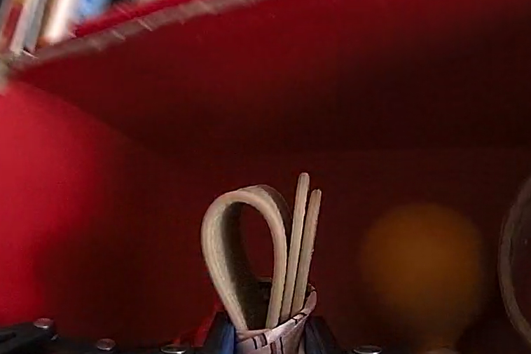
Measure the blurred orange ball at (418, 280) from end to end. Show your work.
True span ~ 5.0 cm
Endpoints: (392, 334), (454, 209)
Span in pixels = sqrt((454 - 392)**2 + (334 - 209)**2) = 140 px
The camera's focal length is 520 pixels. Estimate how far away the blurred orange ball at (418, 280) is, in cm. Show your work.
Depth = focal length * true span / span in pixels = 520 * 5.0 / 140 = 18.6 cm
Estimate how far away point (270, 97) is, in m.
0.213
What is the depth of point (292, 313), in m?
0.129
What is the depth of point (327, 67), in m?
0.183
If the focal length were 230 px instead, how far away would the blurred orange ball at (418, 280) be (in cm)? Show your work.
Depth = focal length * true span / span in pixels = 230 * 5.0 / 140 = 8.2 cm
